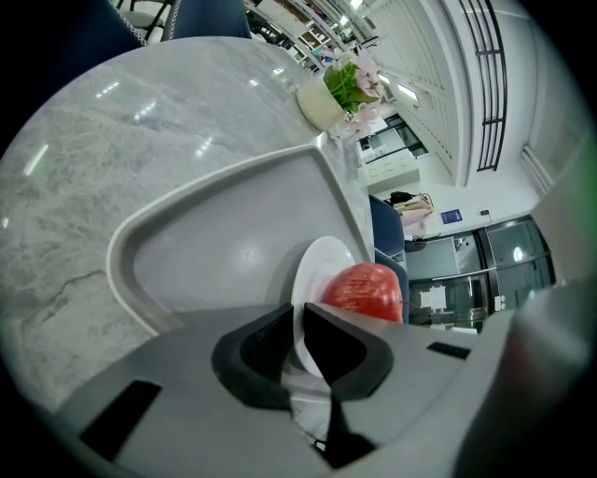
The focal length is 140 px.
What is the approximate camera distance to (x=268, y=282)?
11.4cm

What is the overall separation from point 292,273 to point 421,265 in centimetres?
376.6

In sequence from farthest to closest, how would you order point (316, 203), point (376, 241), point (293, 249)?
point (376, 241), point (316, 203), point (293, 249)

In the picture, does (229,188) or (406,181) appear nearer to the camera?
(229,188)

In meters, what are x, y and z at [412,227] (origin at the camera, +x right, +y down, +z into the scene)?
(2.491, -0.226, 2.576)

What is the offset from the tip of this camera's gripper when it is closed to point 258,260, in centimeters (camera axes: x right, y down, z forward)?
(-4.0, -3.5, 0.2)

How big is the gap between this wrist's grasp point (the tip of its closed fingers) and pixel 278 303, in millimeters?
27

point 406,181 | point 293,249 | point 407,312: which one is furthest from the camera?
point 406,181

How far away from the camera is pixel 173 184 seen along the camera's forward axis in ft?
0.270

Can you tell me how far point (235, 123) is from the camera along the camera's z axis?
131 millimetres

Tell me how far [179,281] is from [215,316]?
33mm

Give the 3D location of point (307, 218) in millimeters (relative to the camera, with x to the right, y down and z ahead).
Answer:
(11, -23, 170)

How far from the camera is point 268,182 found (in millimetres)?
132

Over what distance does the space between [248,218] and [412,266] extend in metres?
3.808

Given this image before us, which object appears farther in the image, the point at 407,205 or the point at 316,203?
the point at 407,205

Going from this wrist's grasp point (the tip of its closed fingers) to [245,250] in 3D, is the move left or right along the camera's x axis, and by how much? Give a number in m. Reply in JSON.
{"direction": "left", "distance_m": 0.048}

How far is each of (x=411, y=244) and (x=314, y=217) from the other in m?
3.017

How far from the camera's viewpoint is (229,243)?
0.317 feet

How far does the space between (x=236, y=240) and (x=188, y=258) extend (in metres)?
0.036

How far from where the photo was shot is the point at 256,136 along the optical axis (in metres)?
0.151

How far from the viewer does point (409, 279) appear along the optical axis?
2.679 meters

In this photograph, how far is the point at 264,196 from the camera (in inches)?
4.99

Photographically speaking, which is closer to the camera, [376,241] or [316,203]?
[316,203]

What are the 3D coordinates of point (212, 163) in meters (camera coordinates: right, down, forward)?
(-0.077, -0.067, 0.107)

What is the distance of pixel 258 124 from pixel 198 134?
0.092m

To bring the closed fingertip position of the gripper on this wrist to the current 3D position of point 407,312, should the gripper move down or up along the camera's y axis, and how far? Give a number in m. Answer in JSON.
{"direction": "down", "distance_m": 0.204}

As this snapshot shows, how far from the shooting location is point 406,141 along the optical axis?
3.706 meters
